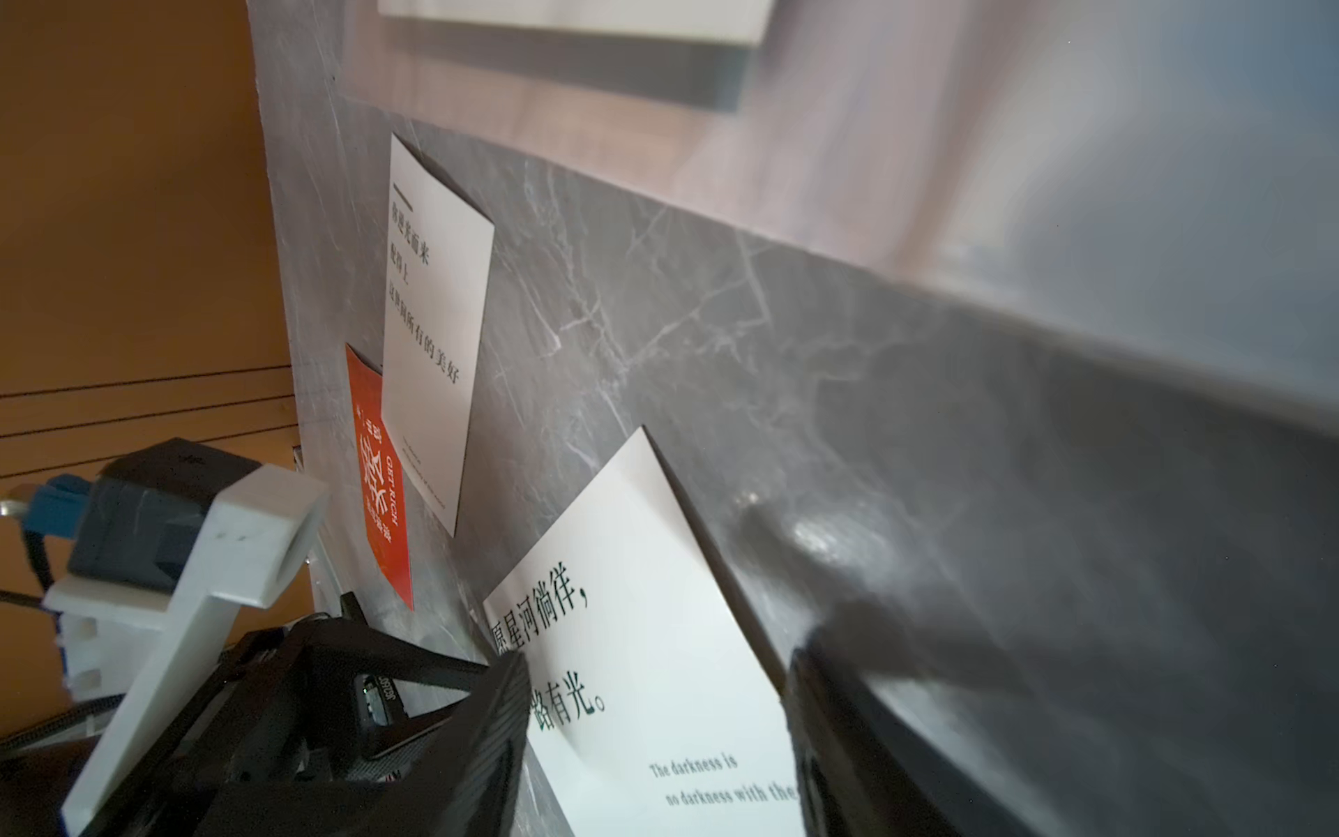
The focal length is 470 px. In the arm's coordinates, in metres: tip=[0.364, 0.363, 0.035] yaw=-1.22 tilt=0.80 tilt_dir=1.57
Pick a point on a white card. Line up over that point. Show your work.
White card: pixel (439, 236)
Spot straight below the gripper: (723, 624)
Error right in the image ≈ -0.131 m
Error up in the image ≈ 0.091 m
Image right, in the arm's axes = (cos(yaw), sin(yaw)) = (cos(-1.22), sin(-1.22)) = (0.344, -0.939)
Image up, in the arm's axes = (-sin(yaw), cos(yaw)) = (0.939, 0.344)
Move = error right × image right + error up × image up = -0.131 × (0.344, -0.939) + 0.091 × (0.939, 0.344) = (0.040, 0.154) m
Goal = tip + move = (0.364, 0.363) + (0.040, 0.154) = (0.404, 0.517) m
Length of the move = √(0.040² + 0.154²) = 0.159 m
Lined up already (within 0.02 m)? 0.159 ≥ 0.02, so no
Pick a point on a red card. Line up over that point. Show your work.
Red card: pixel (379, 463)
Spot straight below the gripper: (723, 624)
Error right in the image ≈ -0.260 m
Error up in the image ≈ -0.023 m, ignoring height (the point only appears above the landing spot because of the viewpoint)
Image right, in the arm's axes = (cos(yaw), sin(yaw)) = (cos(-1.22), sin(-1.22)) = (0.344, -0.939)
Image up, in the arm's axes = (-sin(yaw), cos(yaw)) = (0.939, 0.344)
Move = error right × image right + error up × image up = -0.260 × (0.344, -0.939) + (-0.023) × (0.939, 0.344) = (-0.111, 0.236) m
Goal = tip + move = (0.364, 0.363) + (-0.111, 0.236) = (0.253, 0.599) m
Length of the move = √((-0.111)² + 0.236²) = 0.261 m
Lined up already (within 0.02 m)? 0.261 ≥ 0.02, so no
